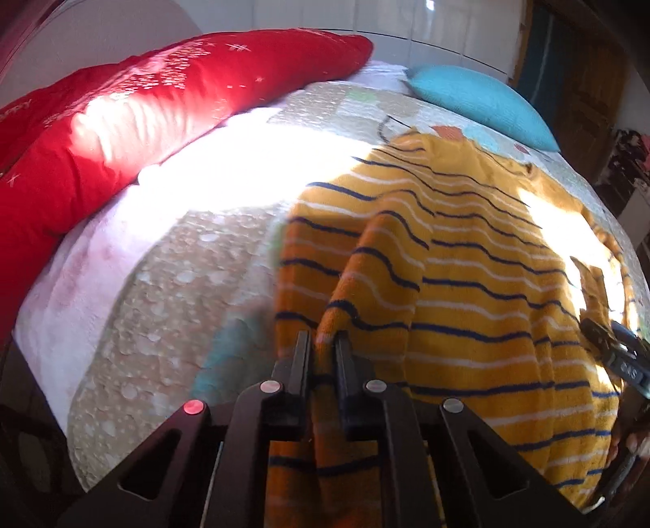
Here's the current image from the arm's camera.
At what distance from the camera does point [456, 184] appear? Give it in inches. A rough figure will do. 9 inches
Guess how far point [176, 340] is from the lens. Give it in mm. 132 millimeters
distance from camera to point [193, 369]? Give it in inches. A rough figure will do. 5 inches
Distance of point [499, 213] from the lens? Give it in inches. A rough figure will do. 9 inches
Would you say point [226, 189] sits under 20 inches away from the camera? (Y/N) Y
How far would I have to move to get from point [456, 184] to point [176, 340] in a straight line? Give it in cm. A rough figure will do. 30 centimeters
